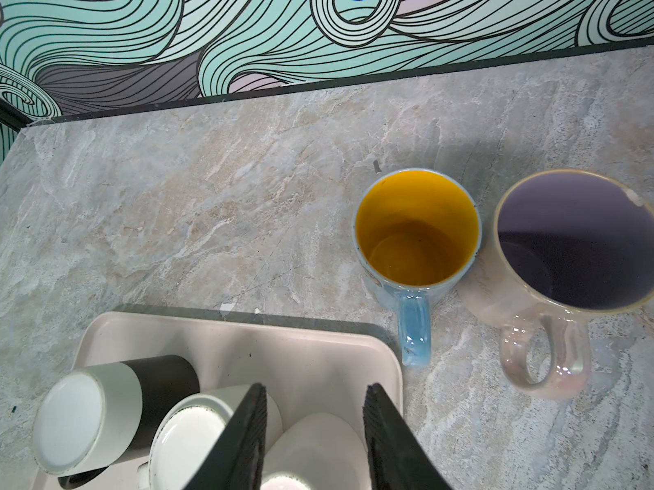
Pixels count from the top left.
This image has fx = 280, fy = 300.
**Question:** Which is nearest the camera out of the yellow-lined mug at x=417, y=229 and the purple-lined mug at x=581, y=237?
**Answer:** the purple-lined mug

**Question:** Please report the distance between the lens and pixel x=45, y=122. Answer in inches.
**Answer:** 21.1 inches

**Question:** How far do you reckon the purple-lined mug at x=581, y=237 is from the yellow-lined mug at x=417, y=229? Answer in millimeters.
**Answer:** 119 millimeters

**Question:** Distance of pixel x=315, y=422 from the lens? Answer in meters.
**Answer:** 0.244 meters

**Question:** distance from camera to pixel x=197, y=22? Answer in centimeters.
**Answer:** 37.8 centimeters

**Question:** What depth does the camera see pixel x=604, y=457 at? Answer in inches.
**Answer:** 8.8 inches

